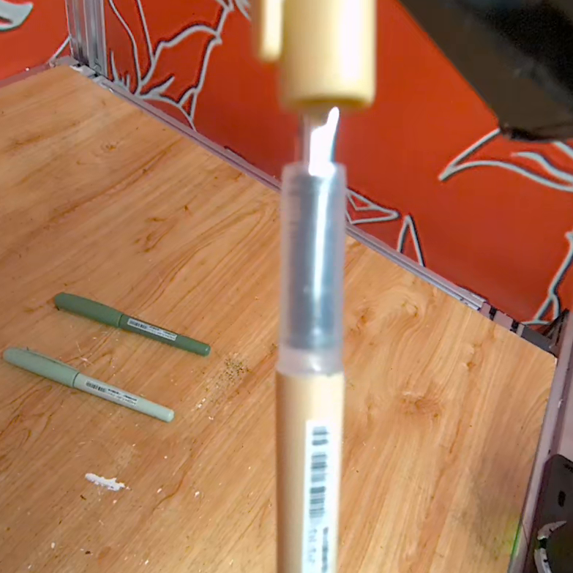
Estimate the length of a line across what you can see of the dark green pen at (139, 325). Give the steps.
Real size ≈ 14.1 cm
Endpoints: (54, 297), (209, 348)
Size in pixels = √((209 - 54)² + (348 - 297)²) = 163 px
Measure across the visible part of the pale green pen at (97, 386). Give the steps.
Real size ≈ 14.0 cm
Endpoints: (5, 351), (173, 416)
Size in pixels = √((173 - 5)² + (416 - 351)²) = 180 px
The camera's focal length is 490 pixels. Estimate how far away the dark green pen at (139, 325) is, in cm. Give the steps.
Distance = focal length × real size / size in pixels = 490 × 14.1 / 163 = 42.4 cm
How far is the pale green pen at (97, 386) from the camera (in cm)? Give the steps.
Distance = focal length × real size / size in pixels = 490 × 14.0 / 180 = 38.1 cm
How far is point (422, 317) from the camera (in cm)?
53.4
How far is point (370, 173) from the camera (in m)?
0.625
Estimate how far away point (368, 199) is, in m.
0.647
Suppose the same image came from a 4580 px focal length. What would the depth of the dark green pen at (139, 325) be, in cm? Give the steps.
Distance = focal length × real size / size in pixels = 4580 × 14.1 / 163 = 396.2 cm
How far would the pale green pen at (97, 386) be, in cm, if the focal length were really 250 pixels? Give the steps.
Distance = focal length × real size / size in pixels = 250 × 14.0 / 180 = 19.4 cm
